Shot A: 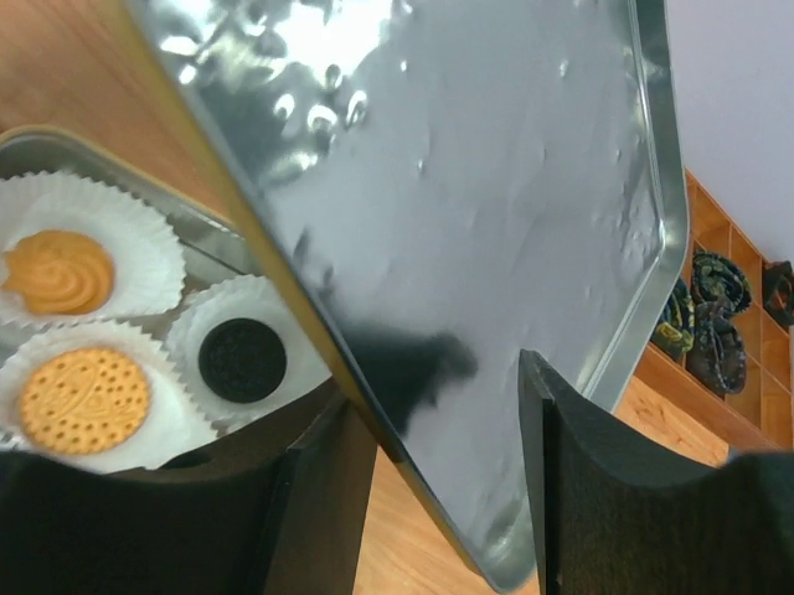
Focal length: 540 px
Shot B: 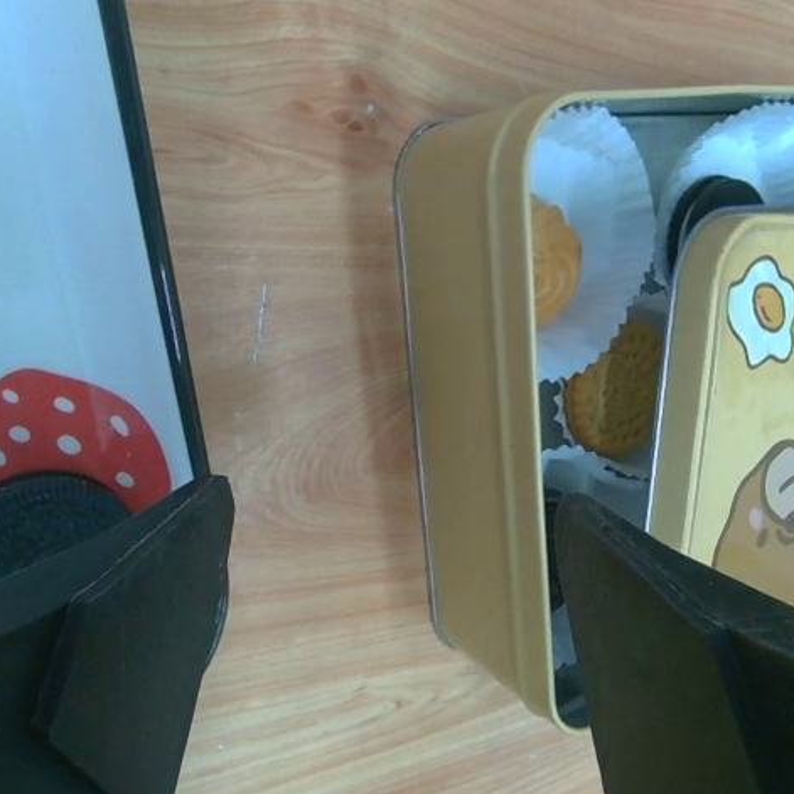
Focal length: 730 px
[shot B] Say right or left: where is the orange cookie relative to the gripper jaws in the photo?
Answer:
right
